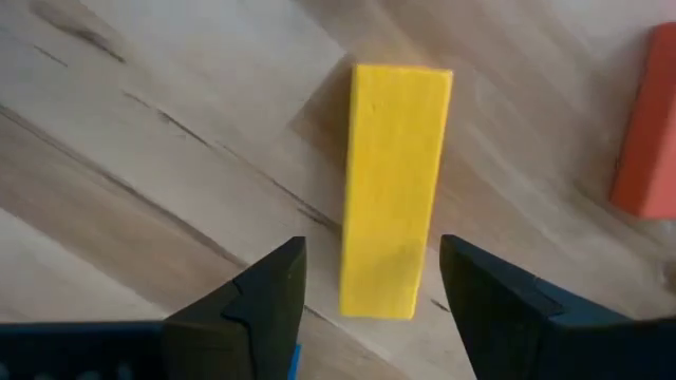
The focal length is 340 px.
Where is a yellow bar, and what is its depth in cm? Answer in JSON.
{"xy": [393, 188], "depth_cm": 10.8}
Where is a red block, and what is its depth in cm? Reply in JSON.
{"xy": [646, 125], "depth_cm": 11.1}
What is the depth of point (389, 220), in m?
0.112
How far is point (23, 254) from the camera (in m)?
0.140
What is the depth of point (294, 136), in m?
0.124
